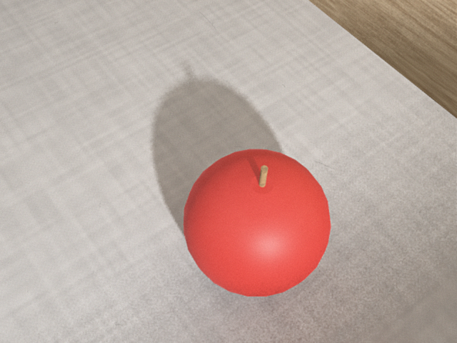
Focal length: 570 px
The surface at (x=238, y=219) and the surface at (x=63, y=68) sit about 6.5 inches from each other.
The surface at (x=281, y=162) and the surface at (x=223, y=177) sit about 0.9 inches from each other.
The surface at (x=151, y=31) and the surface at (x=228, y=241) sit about 6.9 inches from each other.
